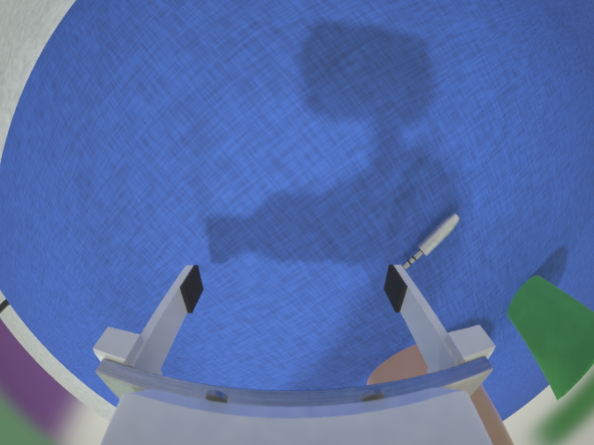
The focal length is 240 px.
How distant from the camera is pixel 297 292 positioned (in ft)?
0.432

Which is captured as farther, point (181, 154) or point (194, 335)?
point (194, 335)

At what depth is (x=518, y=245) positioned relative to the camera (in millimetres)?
125

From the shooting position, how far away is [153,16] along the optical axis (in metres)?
0.075

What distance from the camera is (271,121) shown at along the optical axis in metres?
0.099

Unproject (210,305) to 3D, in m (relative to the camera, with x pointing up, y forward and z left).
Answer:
(-0.051, 0.136, 0.053)

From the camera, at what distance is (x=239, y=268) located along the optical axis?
12.6 cm

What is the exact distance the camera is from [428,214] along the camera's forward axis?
0.116 metres

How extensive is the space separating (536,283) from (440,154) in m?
0.160

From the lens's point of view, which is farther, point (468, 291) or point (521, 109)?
point (468, 291)

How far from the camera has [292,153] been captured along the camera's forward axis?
10.4 centimetres

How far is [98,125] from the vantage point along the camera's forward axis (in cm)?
9.4

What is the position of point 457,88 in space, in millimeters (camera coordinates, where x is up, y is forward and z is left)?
(68, 91, -82)

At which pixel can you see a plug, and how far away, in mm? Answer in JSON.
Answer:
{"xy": [433, 238], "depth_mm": 113}

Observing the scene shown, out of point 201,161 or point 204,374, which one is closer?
point 201,161

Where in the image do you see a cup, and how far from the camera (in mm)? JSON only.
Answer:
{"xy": [538, 324], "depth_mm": 107}

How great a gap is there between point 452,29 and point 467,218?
0.107 meters

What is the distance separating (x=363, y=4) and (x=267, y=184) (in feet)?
0.330

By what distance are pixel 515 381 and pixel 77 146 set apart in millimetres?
631
